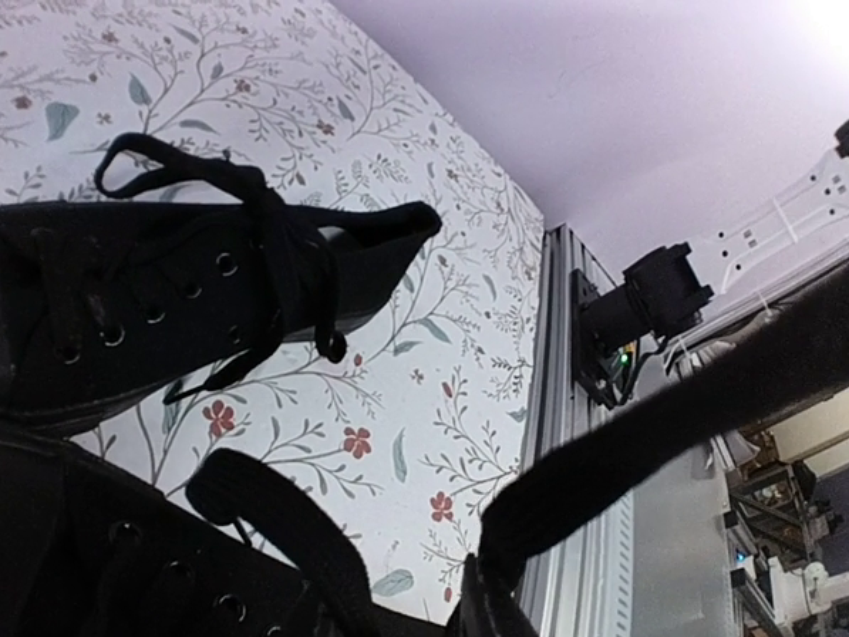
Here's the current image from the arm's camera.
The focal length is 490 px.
[request] If the robot grabbed at the view's centre and missed the shoe at column 91, row 304, on which side of the shoe at column 91, row 304 did that attempt land, right or left?
[reply] right
[request] Should a rope on the shoe at column 91, row 304 be pulled leftwards to centre it in the frame?
[reply] no
